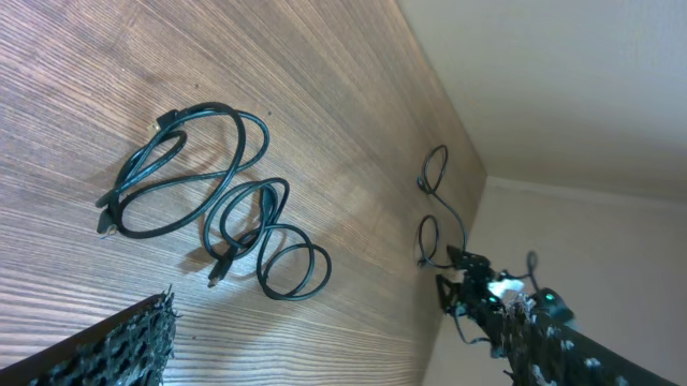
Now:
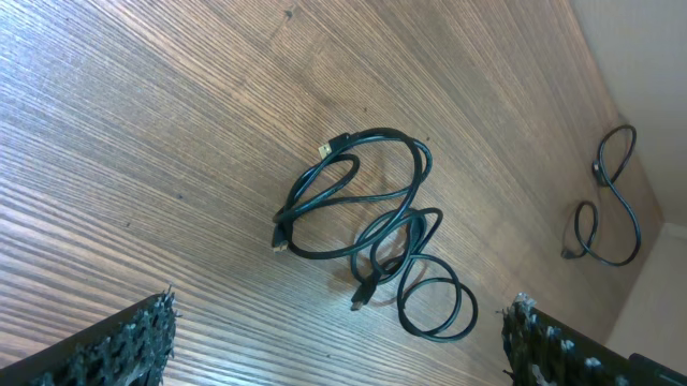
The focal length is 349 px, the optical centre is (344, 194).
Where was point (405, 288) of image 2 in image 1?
[266, 259]
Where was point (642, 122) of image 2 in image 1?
[459, 94]
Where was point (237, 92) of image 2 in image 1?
[28, 67]
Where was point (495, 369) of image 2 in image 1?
[367, 319]
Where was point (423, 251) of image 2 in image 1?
[279, 221]
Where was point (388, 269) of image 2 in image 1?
[245, 243]
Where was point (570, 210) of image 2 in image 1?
[413, 172]
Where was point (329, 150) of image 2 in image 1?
[158, 129]
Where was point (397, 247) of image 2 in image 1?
[253, 220]
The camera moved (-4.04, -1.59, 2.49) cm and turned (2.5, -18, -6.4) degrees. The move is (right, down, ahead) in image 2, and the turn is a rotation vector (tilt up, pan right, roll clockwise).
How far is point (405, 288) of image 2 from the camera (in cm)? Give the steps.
Same point in image 1: (266, 259)
Lens distortion: small
Without the rotation = (266, 259) rotated by (-2.5, 18, 6.4) degrees = (369, 270)
Shift in x = 369 - 405 = -36 px
Pixels from centre = 369 - 344 = 25 px
Depth = (focal length * move right - pixels from centre * move ahead) / shift = (349 * (-4.04) - 25 * 2.49) / (-36) = (-1409.96 - 62.25) / (-36) = -1472.21 / (-36) = 40.9 cm
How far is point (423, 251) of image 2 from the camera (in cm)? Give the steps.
Same point in image 1: (279, 221)
Lens distortion: small
Without the rotation = (279, 221) rotated by (-2.5, 18, 6.4) degrees = (386, 235)
Shift in x = 386 - 423 = -37 px
Pixels from centre = 386 - 344 = 42 px
Depth = (focal length * move right - pixels from centre * move ahead) / shift = (349 * (-4.04) - 42 * 2.49) / (-37) = (-1409.96 - 104.58) / (-37) = -1514.54 / (-37) = 40.9 cm
